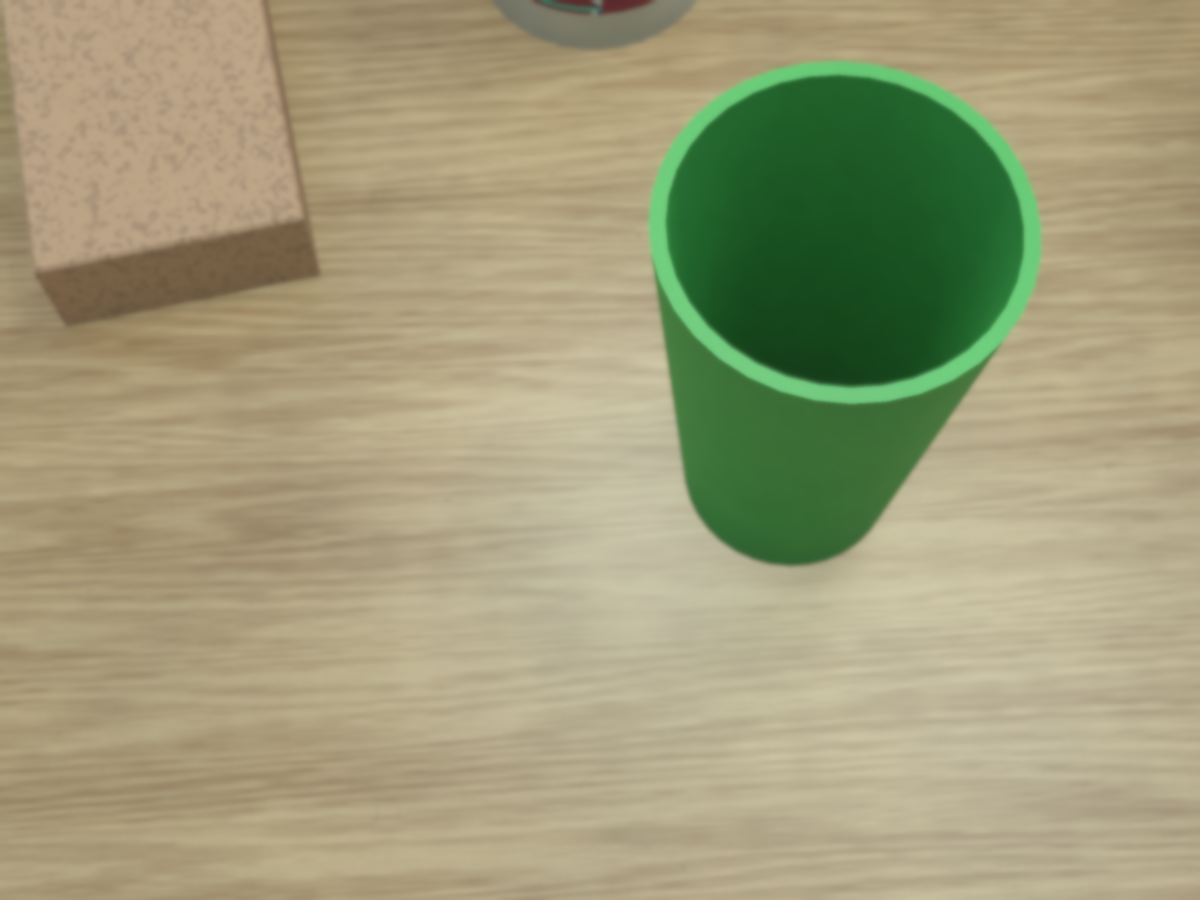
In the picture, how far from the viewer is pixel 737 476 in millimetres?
366

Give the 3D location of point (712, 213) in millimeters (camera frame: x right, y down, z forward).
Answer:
(22, -46, 357)

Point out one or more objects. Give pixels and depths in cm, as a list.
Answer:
- cup [830, 287]: 39.6 cm

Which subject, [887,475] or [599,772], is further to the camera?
[599,772]

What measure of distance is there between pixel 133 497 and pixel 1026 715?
0.210 meters

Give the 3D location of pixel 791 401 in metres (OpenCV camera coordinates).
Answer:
(0.033, -0.008, 0.313)

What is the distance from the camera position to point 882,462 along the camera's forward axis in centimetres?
34.7

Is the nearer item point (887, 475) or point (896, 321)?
point (887, 475)

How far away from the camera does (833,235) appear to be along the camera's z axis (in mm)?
379

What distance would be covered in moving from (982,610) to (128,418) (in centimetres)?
20.5

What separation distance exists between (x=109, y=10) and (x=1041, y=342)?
0.788 feet

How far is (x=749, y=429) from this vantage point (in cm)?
33.6

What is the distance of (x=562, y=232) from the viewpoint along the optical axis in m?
0.452

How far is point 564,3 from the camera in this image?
456 mm

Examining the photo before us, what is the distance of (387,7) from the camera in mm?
479

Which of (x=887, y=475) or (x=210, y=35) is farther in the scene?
(x=210, y=35)

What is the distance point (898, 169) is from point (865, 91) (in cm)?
2.1

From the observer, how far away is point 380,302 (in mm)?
445
